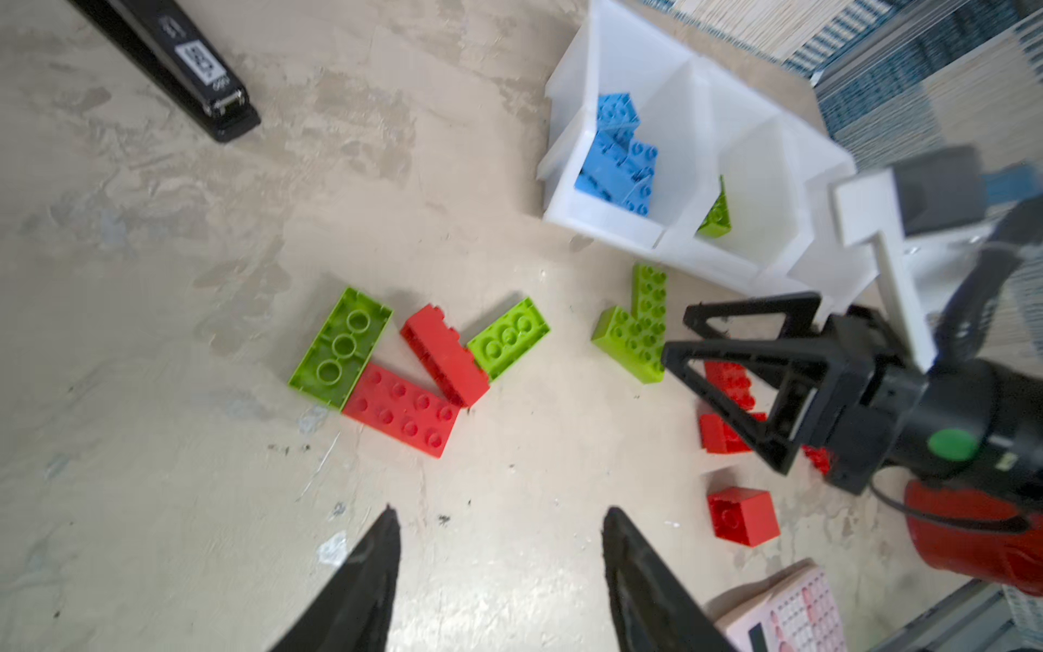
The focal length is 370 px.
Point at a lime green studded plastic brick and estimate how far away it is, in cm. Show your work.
Location: (331, 368)
Edge pixels: (318, 335), (367, 362)
Span in pixels = √((367 − 318)² + (362 − 335)²) = 56 px
Physical span ≈ 3.2 cm
Depth = focal length × physical span ÷ span in pixels = 370 × 3.2 ÷ 56 = 21.1 cm
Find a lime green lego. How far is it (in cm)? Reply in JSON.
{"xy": [715, 227], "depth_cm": 37.8}
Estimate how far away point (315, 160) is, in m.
0.256
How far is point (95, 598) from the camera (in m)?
0.167
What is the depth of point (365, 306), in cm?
22.9
